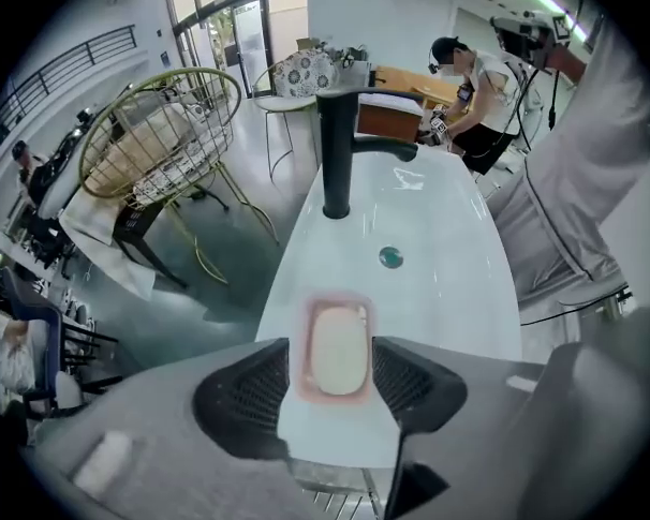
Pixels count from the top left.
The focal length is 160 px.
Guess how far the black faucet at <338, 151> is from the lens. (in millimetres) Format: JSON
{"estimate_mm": 174}
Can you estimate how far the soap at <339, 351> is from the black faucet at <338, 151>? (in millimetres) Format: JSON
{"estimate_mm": 240}
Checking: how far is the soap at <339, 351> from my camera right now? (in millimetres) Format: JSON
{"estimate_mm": 178}
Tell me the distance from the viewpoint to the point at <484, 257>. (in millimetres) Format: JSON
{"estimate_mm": 229}
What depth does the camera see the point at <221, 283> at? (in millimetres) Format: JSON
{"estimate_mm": 733}
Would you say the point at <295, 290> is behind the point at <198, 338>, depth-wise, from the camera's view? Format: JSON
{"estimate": false}
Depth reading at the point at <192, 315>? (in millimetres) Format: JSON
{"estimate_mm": 655}
